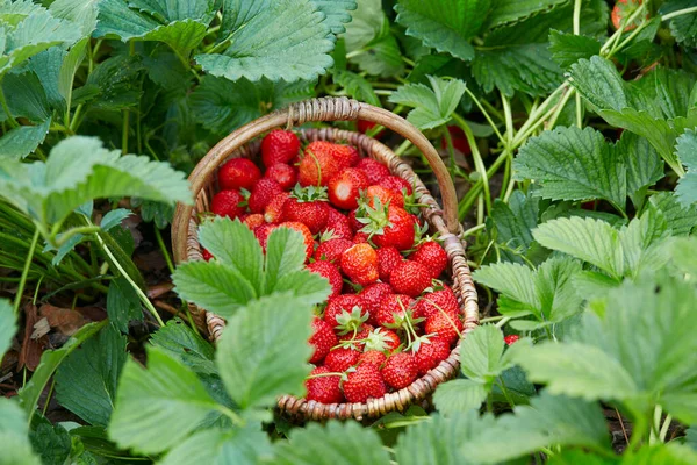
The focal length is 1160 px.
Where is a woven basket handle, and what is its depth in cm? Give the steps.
Position in the image: (300, 117)
Edge pixels: (198, 164), (425, 138)
Apparent span = √((425 - 198)² + (164 - 138)²) = 228 px
Actual span ≈ 16.8 cm
Distance from the camera = focal length × actual span / apparent span = 1160 × 16.8 / 228 = 85.5 cm
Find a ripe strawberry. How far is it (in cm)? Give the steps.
Position in the image: (322, 340)
Edge pixels: (320, 362), (323, 321)
Apparent span = √((323 - 320)² + (362 - 321)²) = 41 px
Actual span ≈ 2.8 cm
Distance from the camera = focal length × actual span / apparent span = 1160 × 2.8 / 41 = 79.2 cm
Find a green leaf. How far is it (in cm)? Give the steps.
Position in the image: (242, 100)
Edge pixels: (192, 108), (313, 88)
Apparent span = √((313 - 192)² + (108 - 88)²) = 123 px
Actual span ≈ 10.0 cm
Distance from the camera = focal length × actual span / apparent span = 1160 × 10.0 / 123 = 94.3 cm
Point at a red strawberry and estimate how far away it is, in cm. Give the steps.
Position in the image: (308, 208)
Edge pixels: (293, 192), (325, 224)
Apparent span = √((325 - 293)² + (224 - 192)²) = 45 px
Actual span ≈ 3.5 cm
Distance from the camera = focal length × actual span / apparent span = 1160 × 3.5 / 45 = 90.2 cm
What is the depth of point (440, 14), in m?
0.971
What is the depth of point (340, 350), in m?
0.807
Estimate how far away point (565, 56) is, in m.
0.905
